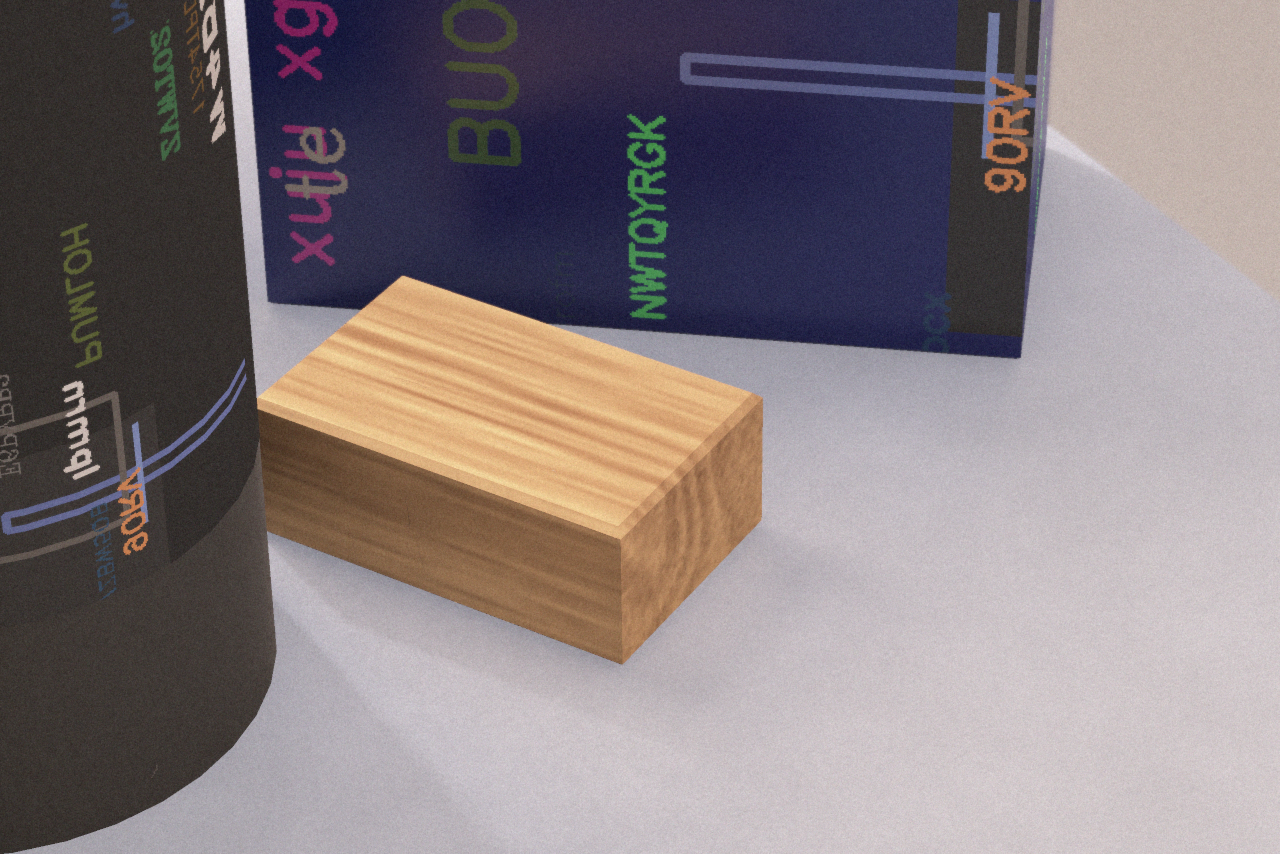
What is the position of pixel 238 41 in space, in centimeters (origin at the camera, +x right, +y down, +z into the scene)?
(-7.6, -7.3, 73.6)

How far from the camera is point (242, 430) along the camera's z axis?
54.7 centimetres

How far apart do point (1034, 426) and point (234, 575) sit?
14.6cm

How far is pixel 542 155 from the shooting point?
2.086 ft

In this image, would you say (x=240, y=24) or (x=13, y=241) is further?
(x=240, y=24)

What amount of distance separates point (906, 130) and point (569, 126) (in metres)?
0.055

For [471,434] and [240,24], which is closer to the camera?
[471,434]

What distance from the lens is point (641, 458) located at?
58.0cm

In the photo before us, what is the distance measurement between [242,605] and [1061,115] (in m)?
1.965

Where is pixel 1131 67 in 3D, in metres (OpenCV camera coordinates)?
(0.322, -0.236, 2.532)

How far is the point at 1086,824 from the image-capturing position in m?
0.551

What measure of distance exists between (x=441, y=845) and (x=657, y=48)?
14.4 centimetres

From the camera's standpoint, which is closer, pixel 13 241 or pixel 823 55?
pixel 13 241

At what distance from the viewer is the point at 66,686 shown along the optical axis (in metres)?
0.535

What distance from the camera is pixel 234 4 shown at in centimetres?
74.7

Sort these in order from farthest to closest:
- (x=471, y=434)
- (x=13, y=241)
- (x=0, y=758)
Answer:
(x=471, y=434) > (x=0, y=758) > (x=13, y=241)

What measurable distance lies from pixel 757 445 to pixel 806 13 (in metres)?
0.071

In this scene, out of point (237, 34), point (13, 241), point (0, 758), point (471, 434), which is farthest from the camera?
point (237, 34)

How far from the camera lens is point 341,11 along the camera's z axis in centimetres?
62.5

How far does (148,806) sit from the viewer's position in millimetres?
555

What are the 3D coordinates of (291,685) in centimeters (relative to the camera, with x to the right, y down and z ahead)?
(-5.2, 3.9, 57.8)

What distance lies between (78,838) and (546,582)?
0.263 feet

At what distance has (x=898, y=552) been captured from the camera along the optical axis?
1.979 feet
